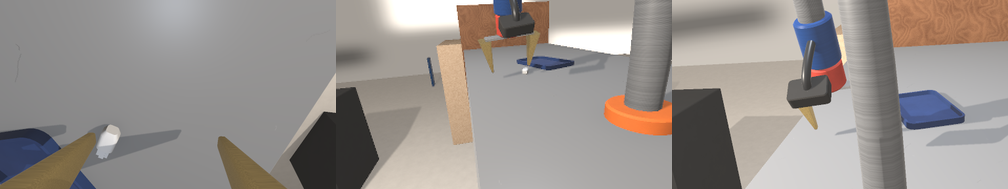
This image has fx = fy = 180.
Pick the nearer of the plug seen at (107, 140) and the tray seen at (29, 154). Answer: the plug
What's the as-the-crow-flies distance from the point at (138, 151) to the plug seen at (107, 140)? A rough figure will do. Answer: 0.04 m
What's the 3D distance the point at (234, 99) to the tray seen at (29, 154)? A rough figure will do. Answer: 0.23 m
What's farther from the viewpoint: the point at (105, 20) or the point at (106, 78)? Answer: the point at (106, 78)
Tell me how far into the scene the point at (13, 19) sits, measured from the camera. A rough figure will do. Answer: 0.13 m
